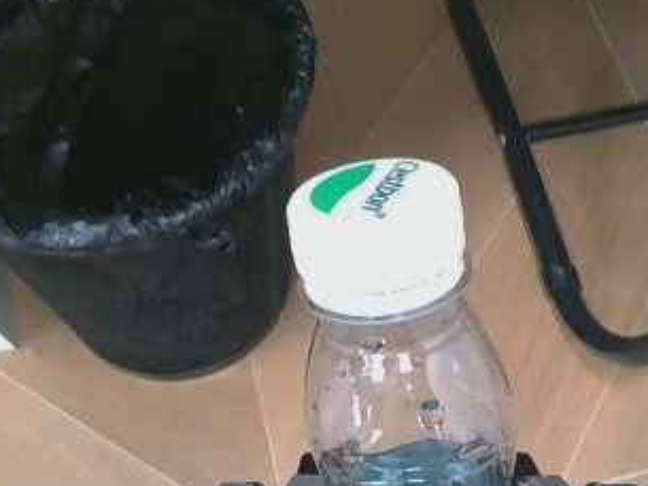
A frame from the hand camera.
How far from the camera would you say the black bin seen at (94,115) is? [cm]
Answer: 64.2 centimetres.
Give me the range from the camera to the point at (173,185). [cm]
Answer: 74.8 centimetres.
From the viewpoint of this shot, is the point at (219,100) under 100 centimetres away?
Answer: Yep.
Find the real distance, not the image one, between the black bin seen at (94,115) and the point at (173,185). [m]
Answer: 0.121 metres.
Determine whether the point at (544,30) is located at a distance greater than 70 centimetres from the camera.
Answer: Yep.
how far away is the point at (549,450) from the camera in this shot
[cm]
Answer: 64.9 centimetres.
